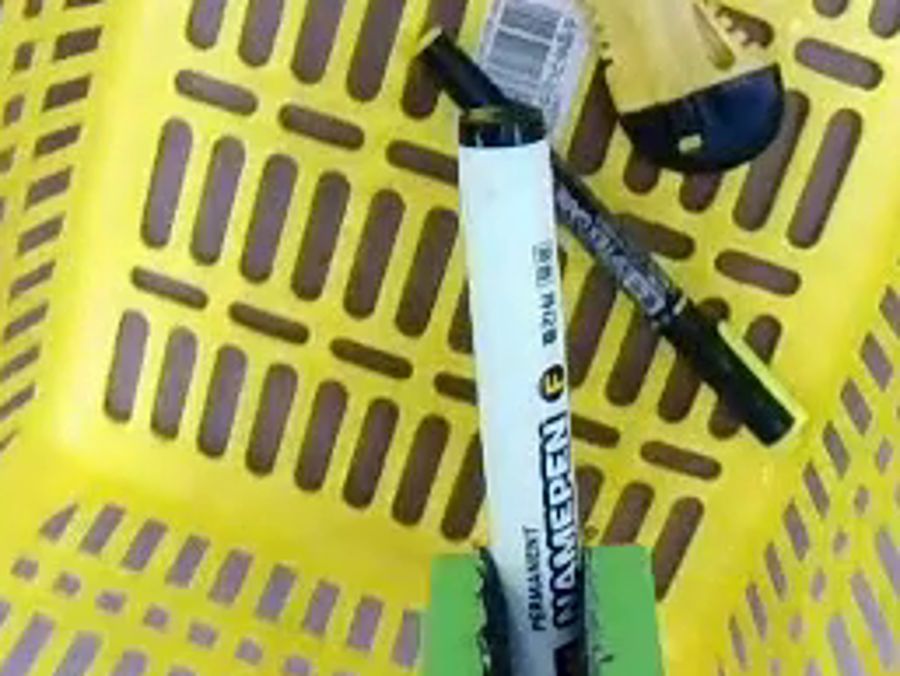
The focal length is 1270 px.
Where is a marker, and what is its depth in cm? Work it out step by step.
Position in the image: (541, 625)
Endpoints: (490, 565), (584, 559)
Size in the image = sqrt((584 - 490)^2 + (565 - 559)^2) = 94 px
Real size: about 1.0 cm
Distance = focal length * real size / size in the image = 1270 * 1.0 / 94 = 13.5 cm
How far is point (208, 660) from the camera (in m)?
0.294
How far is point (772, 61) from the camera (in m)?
0.273
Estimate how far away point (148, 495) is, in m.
0.334
